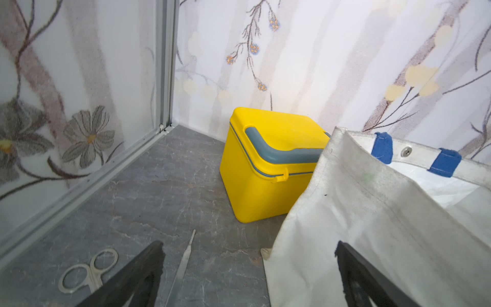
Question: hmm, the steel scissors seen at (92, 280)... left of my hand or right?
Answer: It's left for the steel scissors seen at (92, 280).

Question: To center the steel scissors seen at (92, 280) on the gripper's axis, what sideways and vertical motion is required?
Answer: You'd move 0.179 m left and 0.123 m down.

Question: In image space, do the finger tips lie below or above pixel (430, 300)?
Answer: The finger tips appear above pixel (430, 300) in the photo.

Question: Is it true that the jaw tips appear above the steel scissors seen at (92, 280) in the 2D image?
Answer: Yes.

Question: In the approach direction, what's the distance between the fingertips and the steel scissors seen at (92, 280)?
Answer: The steel scissors seen at (92, 280): 0.050 m.

